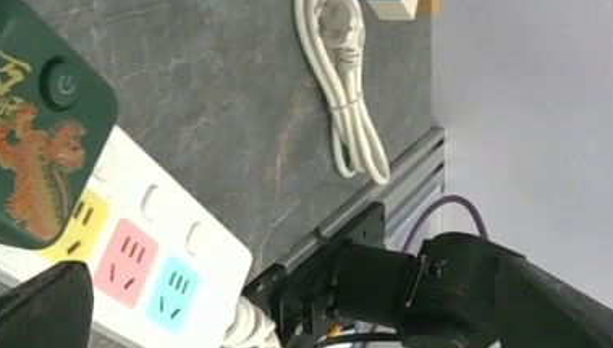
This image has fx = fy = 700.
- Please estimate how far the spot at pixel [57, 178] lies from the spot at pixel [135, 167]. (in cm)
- 11.6 cm
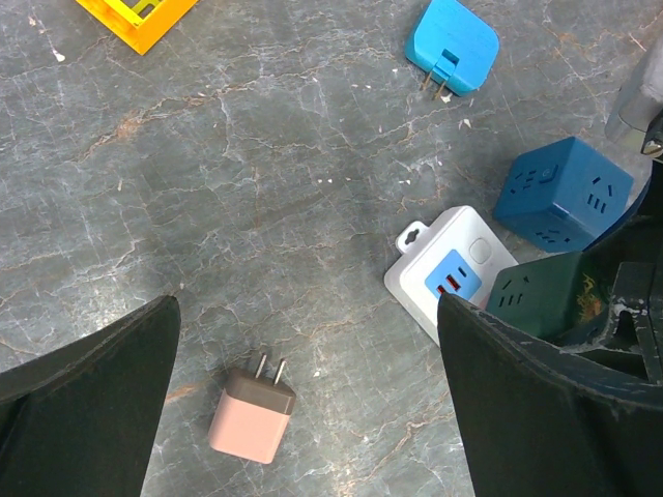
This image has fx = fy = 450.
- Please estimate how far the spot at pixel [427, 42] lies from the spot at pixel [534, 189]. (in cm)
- 13.1 cm
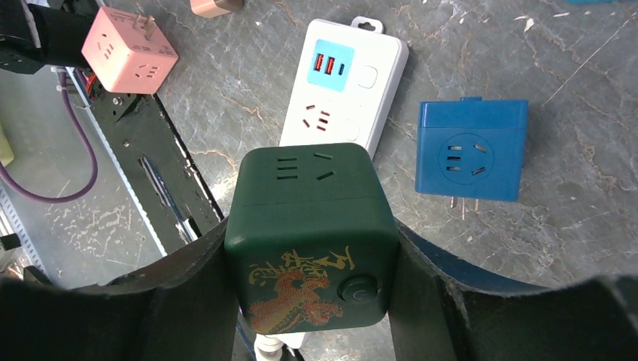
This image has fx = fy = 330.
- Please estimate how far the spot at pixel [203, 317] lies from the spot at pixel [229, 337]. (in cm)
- 2.8 cm
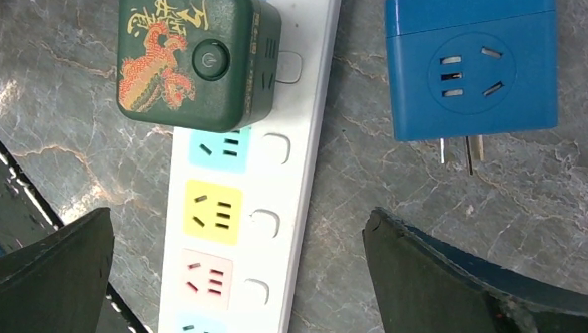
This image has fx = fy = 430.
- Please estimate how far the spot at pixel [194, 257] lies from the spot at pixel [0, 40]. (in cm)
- 20.8 cm
